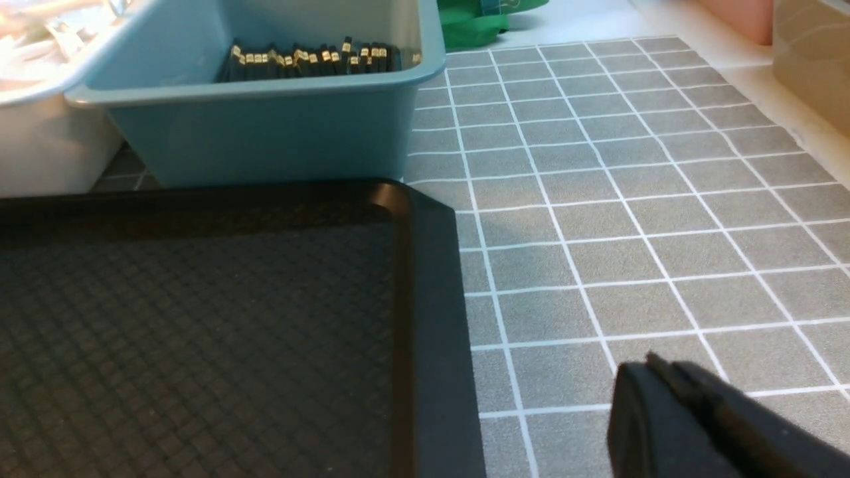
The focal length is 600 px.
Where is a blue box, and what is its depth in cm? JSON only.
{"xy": [266, 132], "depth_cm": 37.9}
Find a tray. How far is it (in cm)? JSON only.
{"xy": [198, 332], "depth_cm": 32.4}
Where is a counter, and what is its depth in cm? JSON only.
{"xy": [631, 199], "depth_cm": 40.9}
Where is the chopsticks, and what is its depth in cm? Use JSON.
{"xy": [313, 60], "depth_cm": 57.8}
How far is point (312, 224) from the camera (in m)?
0.395
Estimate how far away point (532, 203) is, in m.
0.410
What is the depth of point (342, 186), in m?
0.412
